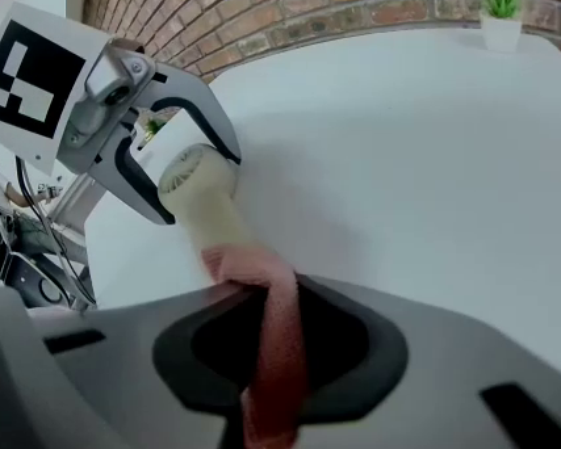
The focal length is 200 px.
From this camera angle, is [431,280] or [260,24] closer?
[431,280]

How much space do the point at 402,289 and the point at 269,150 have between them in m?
0.165

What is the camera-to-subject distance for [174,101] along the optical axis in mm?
123

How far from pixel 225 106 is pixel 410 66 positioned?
0.309m

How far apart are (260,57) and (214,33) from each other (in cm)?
16.6

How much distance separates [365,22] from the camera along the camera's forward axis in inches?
9.03

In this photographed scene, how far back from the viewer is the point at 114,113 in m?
0.103

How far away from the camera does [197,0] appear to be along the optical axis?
292 millimetres

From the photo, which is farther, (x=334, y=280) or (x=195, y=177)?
(x=195, y=177)

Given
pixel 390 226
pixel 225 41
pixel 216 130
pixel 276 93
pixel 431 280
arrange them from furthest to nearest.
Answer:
pixel 225 41, pixel 276 93, pixel 216 130, pixel 390 226, pixel 431 280

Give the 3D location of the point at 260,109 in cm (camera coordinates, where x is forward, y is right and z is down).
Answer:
(25.0, -2.9, -16.2)

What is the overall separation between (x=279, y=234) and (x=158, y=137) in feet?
1.460

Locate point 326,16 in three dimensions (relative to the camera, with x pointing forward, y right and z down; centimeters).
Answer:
(24.8, 9.2, -40.1)

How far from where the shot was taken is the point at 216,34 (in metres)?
0.386

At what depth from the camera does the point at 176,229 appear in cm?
19.4

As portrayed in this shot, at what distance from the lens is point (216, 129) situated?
15.0 cm

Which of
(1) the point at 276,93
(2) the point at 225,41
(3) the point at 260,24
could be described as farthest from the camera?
(2) the point at 225,41

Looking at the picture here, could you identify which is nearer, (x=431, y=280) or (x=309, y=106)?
(x=431, y=280)

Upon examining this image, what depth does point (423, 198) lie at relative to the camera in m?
0.105

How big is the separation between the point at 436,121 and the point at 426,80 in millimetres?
72

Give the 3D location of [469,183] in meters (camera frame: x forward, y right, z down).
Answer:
(0.093, 0.117, -0.019)

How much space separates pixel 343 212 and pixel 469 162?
0.095 metres

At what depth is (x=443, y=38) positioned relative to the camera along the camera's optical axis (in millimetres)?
157
